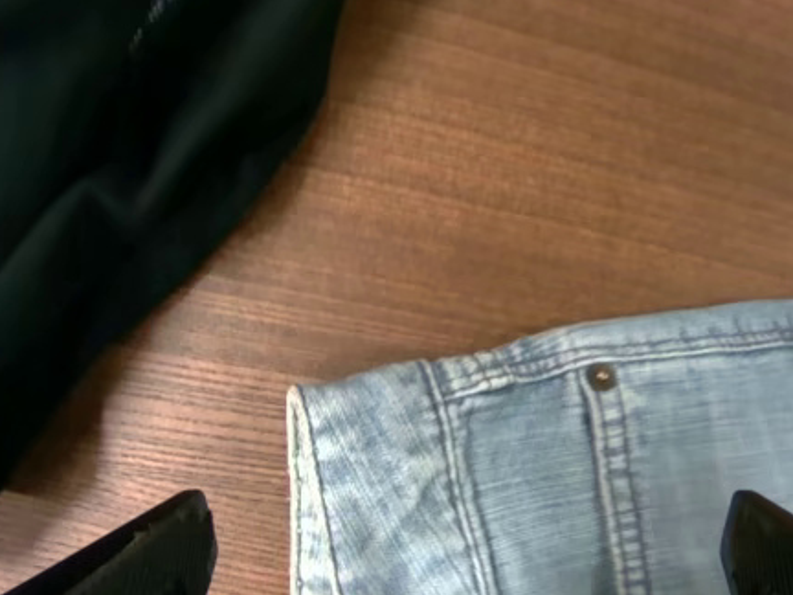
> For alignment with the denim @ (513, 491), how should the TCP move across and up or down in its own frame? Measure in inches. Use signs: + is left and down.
[-0.5, 2.3]
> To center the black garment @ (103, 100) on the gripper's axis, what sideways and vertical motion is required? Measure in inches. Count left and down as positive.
[3.4, -2.2]
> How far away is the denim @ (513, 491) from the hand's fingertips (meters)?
0.093
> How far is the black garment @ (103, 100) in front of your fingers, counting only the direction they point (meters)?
0.075
